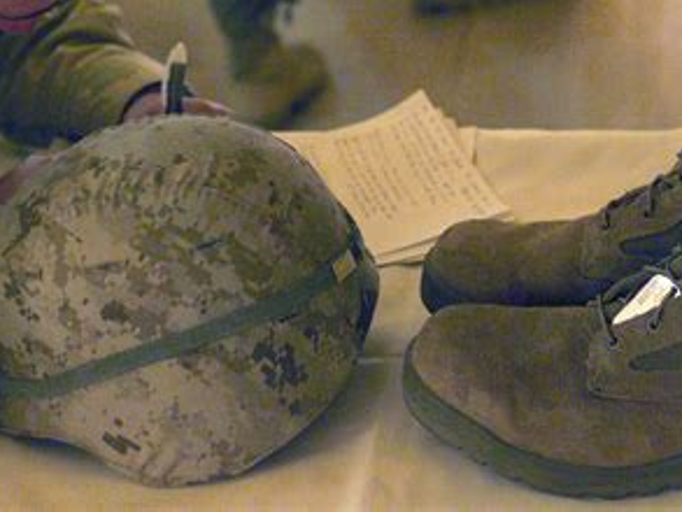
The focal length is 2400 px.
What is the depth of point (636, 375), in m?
1.72
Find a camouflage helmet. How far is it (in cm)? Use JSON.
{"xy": [173, 299], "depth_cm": 174.2}
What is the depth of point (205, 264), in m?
1.75
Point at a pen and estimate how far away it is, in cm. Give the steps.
Pixel: (175, 80)
Endpoints: (171, 112), (180, 43)
Apparent size = √((180 - 171)² + (112 - 43)²) = 70 px
Physical size ≈ 5.7 cm
Distance = focal length · physical size / apparent size = 2400 · 5.7 / 70 = 195.4 cm
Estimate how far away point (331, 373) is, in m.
1.79
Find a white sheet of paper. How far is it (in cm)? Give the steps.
Pixel: (401, 175)
Endpoints: (280, 133), (503, 212)
Apparent size = √((503 - 280)² + (212 - 133)²) = 237 px
Physical size ≈ 21.0 cm
Distance = focal length · physical size / apparent size = 2400 · 21.0 / 237 = 212.7 cm
